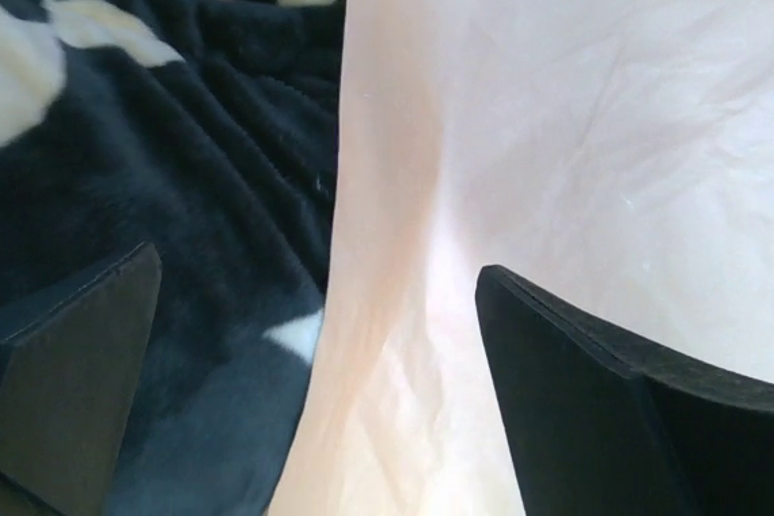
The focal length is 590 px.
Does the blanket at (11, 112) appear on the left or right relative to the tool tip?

left

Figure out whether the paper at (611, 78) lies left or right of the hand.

right

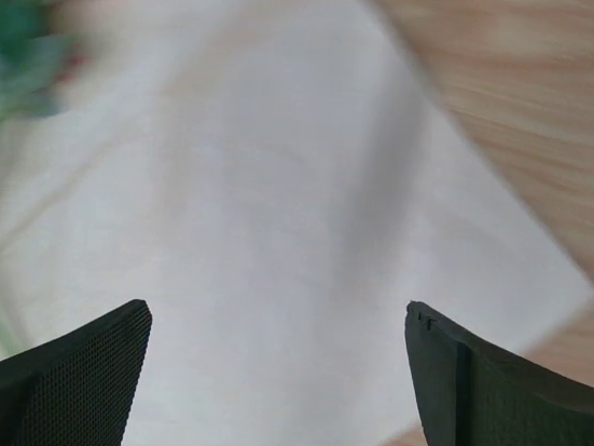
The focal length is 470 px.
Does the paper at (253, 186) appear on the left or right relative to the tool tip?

left

